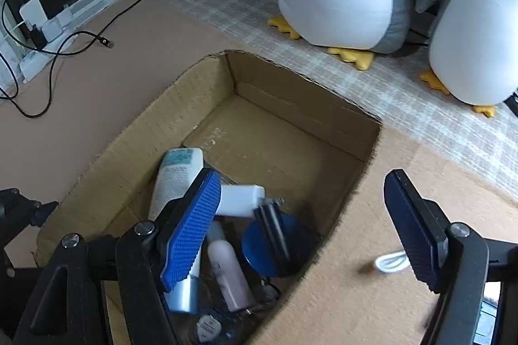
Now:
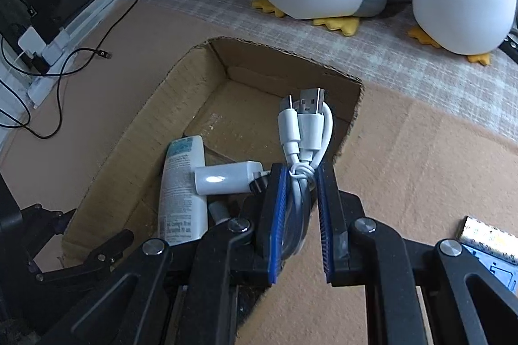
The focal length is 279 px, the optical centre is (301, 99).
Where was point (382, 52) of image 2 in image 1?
[393, 91]
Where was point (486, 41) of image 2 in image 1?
[495, 95]
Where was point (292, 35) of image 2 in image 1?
[305, 60]
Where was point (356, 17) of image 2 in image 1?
[371, 52]
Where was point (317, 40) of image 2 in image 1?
[330, 69]
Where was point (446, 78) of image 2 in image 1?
[452, 125]
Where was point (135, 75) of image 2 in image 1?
[136, 71]
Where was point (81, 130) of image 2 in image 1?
[70, 117]
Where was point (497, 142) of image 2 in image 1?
[493, 192]
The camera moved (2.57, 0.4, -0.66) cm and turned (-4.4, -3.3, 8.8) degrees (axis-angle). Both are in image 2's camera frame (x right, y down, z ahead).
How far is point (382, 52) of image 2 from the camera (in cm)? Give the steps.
Match in image 1: (393, 91)
Lens distortion: small
Without the rotation = (393, 91) rotated by (4.4, 3.3, -8.8) degrees = (408, 53)
Disparity in x = 408 - 382 = 26 px
Pixels from centre = 408 - 301 = 107 px
Depth = (focal length * move right - pixels from centre * move ahead) / disparity = (279 * 2.57 - 107 * (-0.66)) / 26 = (717.03 - (-70.62)) / 26 = 787.65 / 26 = 30.3 cm
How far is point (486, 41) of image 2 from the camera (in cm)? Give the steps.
Match in image 1: (495, 95)
Lens distortion: too large to triangulate
Depth by eye ≈ 24.3 cm
